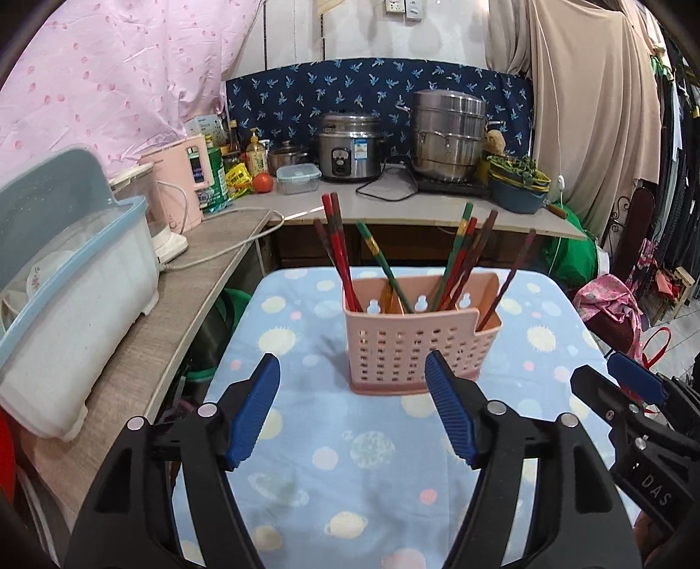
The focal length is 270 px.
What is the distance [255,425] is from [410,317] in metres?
0.190

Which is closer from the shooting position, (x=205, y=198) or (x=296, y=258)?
(x=205, y=198)

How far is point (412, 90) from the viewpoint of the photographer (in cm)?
92.4

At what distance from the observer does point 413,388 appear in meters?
0.327

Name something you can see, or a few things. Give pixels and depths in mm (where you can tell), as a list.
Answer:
- blue dotted table (306, 438): 286 mm
- wooden counter (184, 306): 384 mm
- white-and-blue dish box (66, 306)
- rice cooker (350, 144): 846 mm
- steel steamer pot (451, 135): 729 mm
- blue bowl (516, 192): 718 mm

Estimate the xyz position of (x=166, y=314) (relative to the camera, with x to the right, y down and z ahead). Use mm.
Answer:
(-304, 51, 367)

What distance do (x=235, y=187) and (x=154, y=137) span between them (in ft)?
1.216

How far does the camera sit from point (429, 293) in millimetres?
313

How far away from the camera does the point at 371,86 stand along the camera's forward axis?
925 mm

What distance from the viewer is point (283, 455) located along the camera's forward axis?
0.265m

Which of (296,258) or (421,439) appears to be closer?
(421,439)

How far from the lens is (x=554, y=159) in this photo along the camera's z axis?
2.800ft

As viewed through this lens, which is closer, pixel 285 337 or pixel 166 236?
pixel 285 337

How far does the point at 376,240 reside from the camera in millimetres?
840

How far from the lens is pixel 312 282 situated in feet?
1.769

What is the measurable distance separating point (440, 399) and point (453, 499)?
239mm

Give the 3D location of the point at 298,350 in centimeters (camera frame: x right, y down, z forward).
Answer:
(-8.1, 10.2, 40.0)

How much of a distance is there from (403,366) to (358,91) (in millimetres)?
1129
